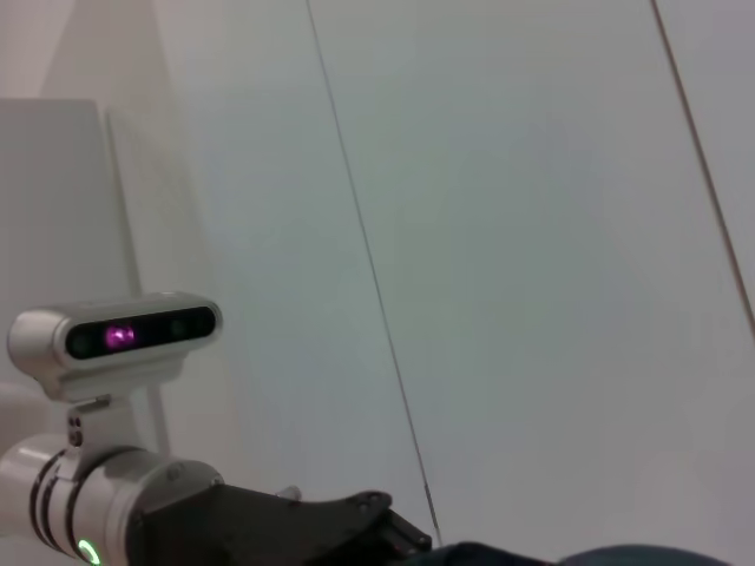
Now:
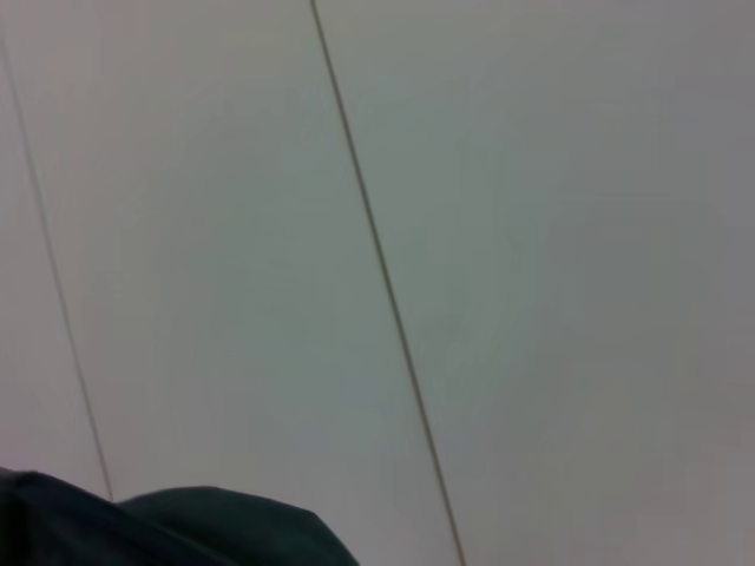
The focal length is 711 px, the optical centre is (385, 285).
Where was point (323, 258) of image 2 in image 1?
[660, 241]
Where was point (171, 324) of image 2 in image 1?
[488, 311]
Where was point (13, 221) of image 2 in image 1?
[340, 213]
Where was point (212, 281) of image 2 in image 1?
[531, 267]
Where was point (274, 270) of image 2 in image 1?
[600, 255]
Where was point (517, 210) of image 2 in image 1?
out of view
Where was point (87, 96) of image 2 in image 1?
[406, 89]
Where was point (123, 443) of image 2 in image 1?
[441, 425]
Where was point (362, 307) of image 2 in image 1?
[710, 295]
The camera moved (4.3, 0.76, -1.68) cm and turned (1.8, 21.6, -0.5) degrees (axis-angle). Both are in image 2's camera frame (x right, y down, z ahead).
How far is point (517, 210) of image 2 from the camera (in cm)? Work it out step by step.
Same point in image 1: out of view, so can't triangulate
Estimated depth ~ 48.9 cm
